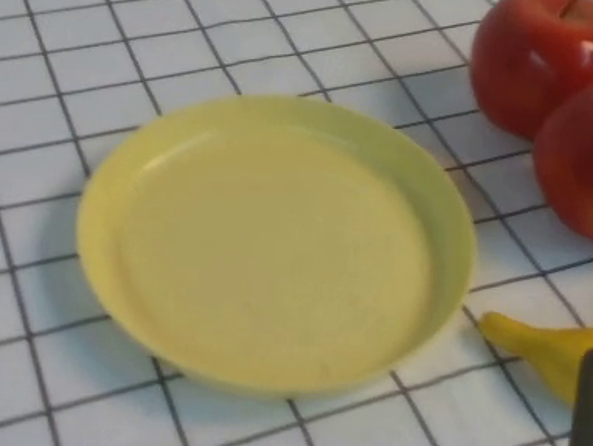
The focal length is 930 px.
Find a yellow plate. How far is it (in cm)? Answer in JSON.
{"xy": [275, 241], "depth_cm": 46.0}
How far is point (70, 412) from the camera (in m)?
0.393
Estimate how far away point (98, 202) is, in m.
0.455
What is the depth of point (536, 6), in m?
0.489
